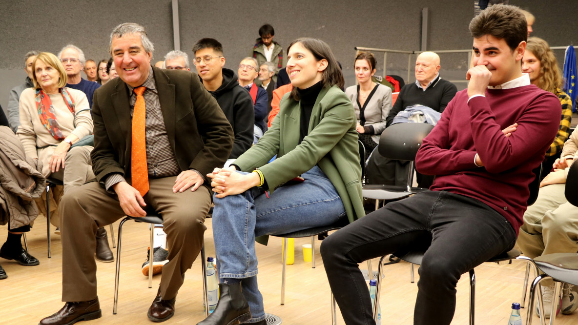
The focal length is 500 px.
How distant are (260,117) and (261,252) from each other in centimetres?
126

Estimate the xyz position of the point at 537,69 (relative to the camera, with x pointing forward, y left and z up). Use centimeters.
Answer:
(258, -129, 48)

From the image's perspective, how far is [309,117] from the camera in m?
2.23

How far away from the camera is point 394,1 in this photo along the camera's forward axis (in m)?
9.11

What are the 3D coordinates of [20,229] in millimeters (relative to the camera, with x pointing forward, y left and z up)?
(3160, 1707, -426)

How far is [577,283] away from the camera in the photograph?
1.49 meters

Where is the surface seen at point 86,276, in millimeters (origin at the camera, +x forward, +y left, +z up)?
(2209, 900, -508)

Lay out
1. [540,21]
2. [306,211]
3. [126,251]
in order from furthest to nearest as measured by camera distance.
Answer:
1. [540,21]
2. [126,251]
3. [306,211]

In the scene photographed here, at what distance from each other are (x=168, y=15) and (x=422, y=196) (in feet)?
20.6

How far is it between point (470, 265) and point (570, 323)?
105 centimetres

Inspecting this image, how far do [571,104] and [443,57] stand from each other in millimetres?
6801

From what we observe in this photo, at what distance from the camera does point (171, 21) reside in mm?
7254

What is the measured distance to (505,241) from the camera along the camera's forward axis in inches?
62.2

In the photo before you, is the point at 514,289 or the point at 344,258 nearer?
the point at 344,258

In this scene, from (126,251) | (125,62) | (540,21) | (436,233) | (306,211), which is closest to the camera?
(436,233)

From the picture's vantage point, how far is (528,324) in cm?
163

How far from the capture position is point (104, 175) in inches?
89.7

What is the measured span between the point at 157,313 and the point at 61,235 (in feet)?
1.83

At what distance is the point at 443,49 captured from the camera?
933 centimetres

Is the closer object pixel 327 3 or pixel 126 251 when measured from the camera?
pixel 126 251

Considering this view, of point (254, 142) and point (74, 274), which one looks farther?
point (254, 142)

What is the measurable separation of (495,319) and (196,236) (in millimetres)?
1387

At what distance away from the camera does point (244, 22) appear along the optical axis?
25.3ft
